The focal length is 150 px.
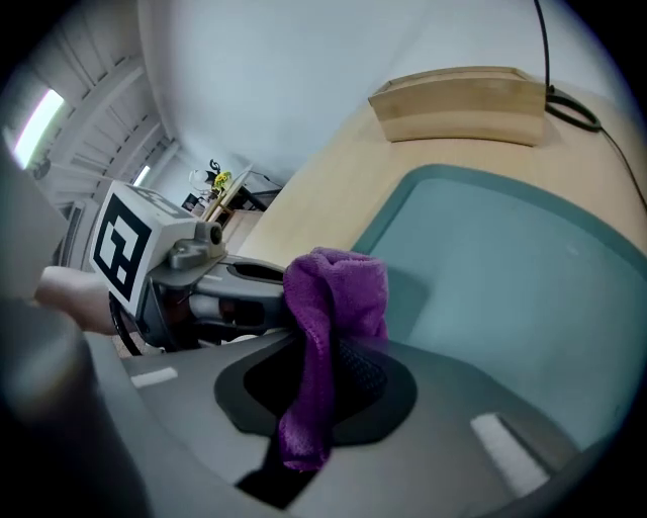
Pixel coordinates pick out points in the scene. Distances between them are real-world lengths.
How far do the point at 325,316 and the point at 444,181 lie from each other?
169 mm

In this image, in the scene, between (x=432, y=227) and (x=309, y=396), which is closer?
(x=309, y=396)

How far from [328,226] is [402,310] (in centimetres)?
12.7

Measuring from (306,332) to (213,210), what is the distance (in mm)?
1051

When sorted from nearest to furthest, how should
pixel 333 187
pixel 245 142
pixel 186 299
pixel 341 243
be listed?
pixel 186 299, pixel 341 243, pixel 333 187, pixel 245 142

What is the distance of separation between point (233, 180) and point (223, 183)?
0.287 feet

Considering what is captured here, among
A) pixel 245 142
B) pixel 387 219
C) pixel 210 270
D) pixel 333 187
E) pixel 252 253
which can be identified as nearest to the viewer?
pixel 210 270

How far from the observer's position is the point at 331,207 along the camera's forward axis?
20.2 centimetres

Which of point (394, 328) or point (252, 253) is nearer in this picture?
point (394, 328)

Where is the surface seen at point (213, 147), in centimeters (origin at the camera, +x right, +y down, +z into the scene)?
(-154.3, -153.8, 163.4)

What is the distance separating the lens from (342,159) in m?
0.252

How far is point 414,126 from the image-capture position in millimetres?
154

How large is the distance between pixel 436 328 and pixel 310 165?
35.9 cm

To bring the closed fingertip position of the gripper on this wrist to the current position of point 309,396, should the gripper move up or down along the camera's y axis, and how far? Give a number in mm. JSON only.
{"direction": "down", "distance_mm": 48}

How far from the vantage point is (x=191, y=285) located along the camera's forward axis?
8.1cm

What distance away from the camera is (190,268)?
0.091 m

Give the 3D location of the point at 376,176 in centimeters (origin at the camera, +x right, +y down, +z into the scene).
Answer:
(7.2, -10.2, 18.0)

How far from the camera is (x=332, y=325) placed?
0.096m

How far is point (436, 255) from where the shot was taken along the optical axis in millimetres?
101

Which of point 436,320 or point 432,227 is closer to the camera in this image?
point 436,320

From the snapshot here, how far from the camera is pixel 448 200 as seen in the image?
112 millimetres

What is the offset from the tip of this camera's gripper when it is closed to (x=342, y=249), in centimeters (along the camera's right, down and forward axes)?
(2.8, -5.8, 5.0)

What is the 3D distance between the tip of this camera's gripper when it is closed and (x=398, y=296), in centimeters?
6.9

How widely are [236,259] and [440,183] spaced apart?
0.218 meters

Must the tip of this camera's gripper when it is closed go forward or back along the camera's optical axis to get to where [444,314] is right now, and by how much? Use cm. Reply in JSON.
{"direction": "back", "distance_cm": 2.4}

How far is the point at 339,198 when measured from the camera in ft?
0.659

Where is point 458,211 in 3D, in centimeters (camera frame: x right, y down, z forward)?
(11.8, -3.7, 10.2)
